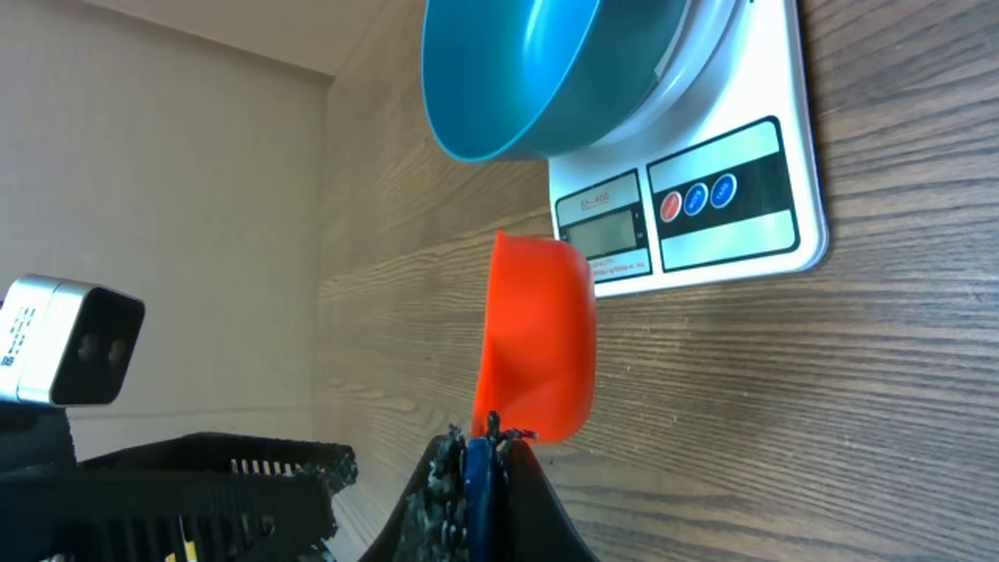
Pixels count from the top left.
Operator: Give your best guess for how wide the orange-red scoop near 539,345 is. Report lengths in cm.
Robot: 3.0 cm
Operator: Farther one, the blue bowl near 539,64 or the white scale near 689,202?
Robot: the blue bowl
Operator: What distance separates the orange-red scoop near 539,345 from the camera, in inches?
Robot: 5.0 in
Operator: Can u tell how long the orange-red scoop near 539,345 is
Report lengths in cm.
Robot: 5.2 cm
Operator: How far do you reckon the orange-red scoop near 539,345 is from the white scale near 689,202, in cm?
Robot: 14.6 cm
